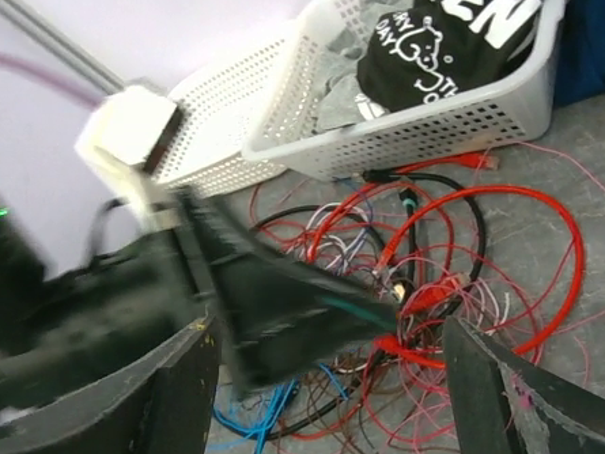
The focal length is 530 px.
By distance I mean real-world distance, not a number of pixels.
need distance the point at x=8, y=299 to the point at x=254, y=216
The actual distance between the point at x=8, y=299 and the point at x=254, y=216 is close to 48.7cm.

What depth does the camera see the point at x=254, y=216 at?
The distance between the camera and the point at x=254, y=216 comes out to 72.2cm.

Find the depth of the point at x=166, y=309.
From the lens, the point at x=166, y=309 is about 25.3cm away.

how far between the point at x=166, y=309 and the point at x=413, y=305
A straight line from the point at x=166, y=309 to the point at x=413, y=305 would be 23.6cm long.

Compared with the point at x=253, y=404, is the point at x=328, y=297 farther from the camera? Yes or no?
no

